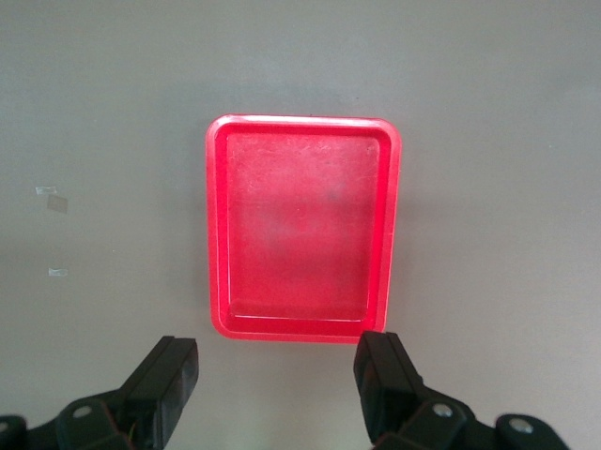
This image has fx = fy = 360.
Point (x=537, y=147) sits 20 in from the camera.
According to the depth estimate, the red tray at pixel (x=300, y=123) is 19 in from the camera.
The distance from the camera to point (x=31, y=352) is 24 in.
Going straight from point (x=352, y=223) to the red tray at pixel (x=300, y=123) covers 6 in.
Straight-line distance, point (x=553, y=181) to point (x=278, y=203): 16 in.
